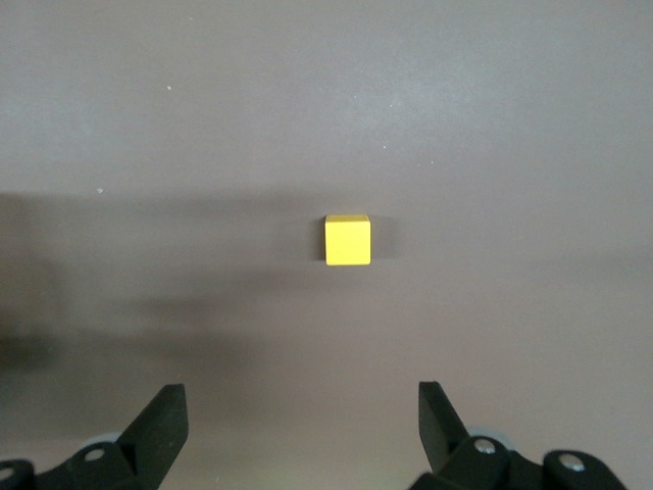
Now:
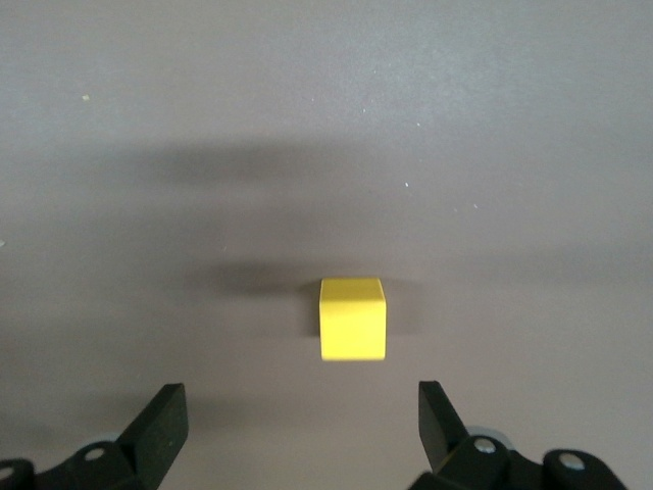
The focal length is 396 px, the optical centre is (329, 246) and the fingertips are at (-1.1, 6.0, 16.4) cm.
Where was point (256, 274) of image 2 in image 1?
[276, 213]
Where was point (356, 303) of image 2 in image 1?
[349, 223]
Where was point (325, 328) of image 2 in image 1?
[327, 241]
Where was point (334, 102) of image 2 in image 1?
[334, 91]
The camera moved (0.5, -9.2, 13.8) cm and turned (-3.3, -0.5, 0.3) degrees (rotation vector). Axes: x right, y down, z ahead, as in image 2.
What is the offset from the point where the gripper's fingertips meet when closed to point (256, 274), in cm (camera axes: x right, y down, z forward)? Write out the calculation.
In image 1: (276, 213)
Lens distortion: small
With the camera's turn undone = (276, 213) rotated by (3.3, 0.5, -0.3) degrees = (279, 190)
Parallax in y = 190 - 274 = -84 px
Pixels from centre = 190 - 246 = -56 px
Depth = (focal length * move down - pixels from centre * move ahead) / parallax = (396 * (-9.2) - (-56) * 13.8) / (-84) = (-3643.2 - (-772.8)) / (-84) = -2870.4 / (-84) = 34.2 cm
Right of the camera = (x - centre x) * depth / focal length = (256 - 329) * 34.2 / 396 = -6.3 cm
Down from the camera = (y - centre y) * depth / focal length = (274 - 246) * 34.2 / 396 = 2.4 cm
From the fingertips = (right, down, depth) - fingertips = (-6.3, 2.4, 34.2) - (-1.1, 6.0, 16.4) = (-5.2, -3.6, 17.8) cm
Would the fingertips close on that exact spot? no
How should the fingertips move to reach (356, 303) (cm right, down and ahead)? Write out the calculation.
In image 1: (349, 223)
Lens distortion: small
With the camera's turn undone = (349, 223) rotated by (3.3, 0.5, -0.3) degrees = (352, 200)
Parallax in y = 200 - 303 = -103 px
Pixels from centre = 200 - 246 = -46 px
Depth = (focal length * move down - pixels from centre * move ahead) / parallax = (396 * (-9.2) - (-46) * 13.8) / (-103) = (-3643.2 - (-634.8)) / (-103) = -3008.4 / (-103) = 29.2 cm
Right of the camera = (x - centre x) * depth / focal length = (356 - 329) * 29.2 / 396 = 2.0 cm
Down from the camera = (y - centre y) * depth / focal length = (303 - 246) * 29.2 / 396 = 4.2 cm
From the fingertips = (right, down, depth) - fingertips = (2.0, 4.2, 29.2) - (-1.1, 6.0, 16.4) = (3.1, -1.8, 12.8) cm
Would the fingertips close on that exact spot? no
